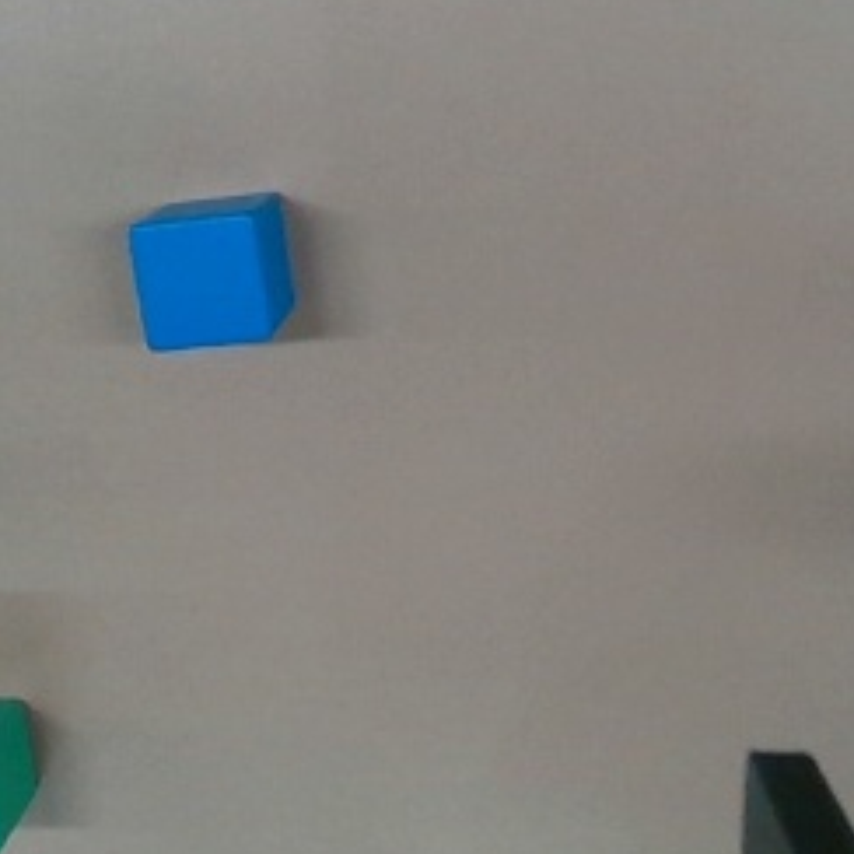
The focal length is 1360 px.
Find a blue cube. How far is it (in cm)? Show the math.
Location: (211, 271)
Edge pixels: (133, 286), (296, 263)
Apparent size = sqrt((296 - 133)^2 + (286 - 263)^2) = 165 px
Real size ≈ 6.5 cm
Distance from the camera = focal length * real size / apparent size = 1360 * 6.5 / 165 = 53.6 cm
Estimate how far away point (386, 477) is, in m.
0.571
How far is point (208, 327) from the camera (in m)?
0.507
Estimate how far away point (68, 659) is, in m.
0.602
